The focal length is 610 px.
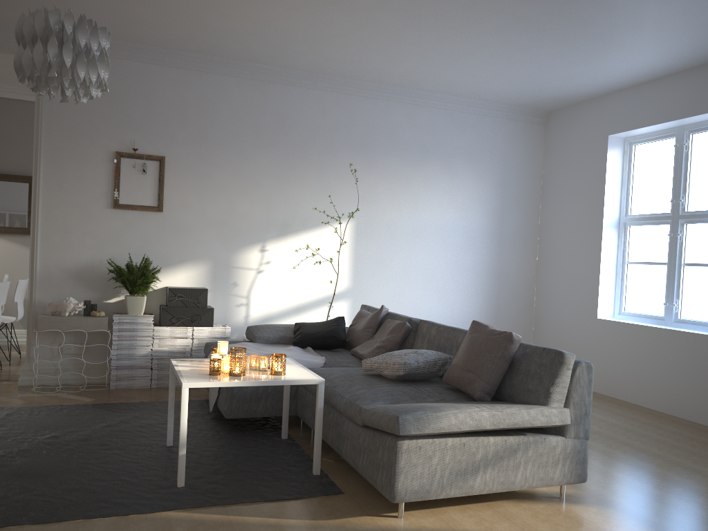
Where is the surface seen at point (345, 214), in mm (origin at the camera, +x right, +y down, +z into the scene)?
(-82, -572, 5791)

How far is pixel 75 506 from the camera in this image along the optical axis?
2.65 meters

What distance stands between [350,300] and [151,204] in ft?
6.56

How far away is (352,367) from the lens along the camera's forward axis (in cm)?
401

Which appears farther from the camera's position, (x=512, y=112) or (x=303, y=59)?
(x=512, y=112)

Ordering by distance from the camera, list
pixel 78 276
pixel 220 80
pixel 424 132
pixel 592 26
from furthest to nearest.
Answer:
1. pixel 424 132
2. pixel 220 80
3. pixel 78 276
4. pixel 592 26

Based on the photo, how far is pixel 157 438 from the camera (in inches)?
144

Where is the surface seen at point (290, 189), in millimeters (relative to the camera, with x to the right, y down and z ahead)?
(-577, -779, 5589)

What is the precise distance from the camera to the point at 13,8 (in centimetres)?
436

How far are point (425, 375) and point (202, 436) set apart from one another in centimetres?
141

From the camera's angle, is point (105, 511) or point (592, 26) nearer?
point (105, 511)

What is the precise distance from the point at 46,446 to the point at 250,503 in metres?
1.39

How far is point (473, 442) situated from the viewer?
2760 millimetres

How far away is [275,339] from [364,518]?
2.18 meters

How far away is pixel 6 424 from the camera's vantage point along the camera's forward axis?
12.4 feet

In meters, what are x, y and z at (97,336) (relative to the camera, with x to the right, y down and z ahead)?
(-2.12, 0.50, 5.05)

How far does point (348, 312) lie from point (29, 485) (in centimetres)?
339

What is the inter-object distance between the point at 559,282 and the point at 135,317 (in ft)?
13.4

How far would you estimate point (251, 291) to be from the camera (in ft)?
18.0

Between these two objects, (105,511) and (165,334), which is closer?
(105,511)

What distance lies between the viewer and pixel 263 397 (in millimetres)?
3917

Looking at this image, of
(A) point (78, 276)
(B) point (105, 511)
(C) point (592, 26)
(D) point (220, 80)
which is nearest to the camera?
(B) point (105, 511)

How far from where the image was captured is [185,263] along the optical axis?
528 cm
